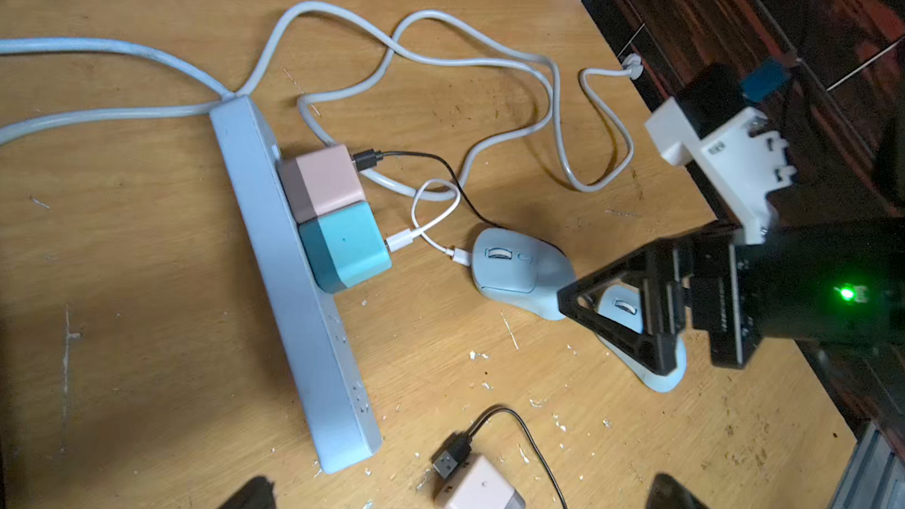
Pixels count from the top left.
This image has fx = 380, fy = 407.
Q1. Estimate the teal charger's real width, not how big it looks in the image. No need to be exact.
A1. 2 inches

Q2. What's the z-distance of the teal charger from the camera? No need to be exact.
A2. 9 inches

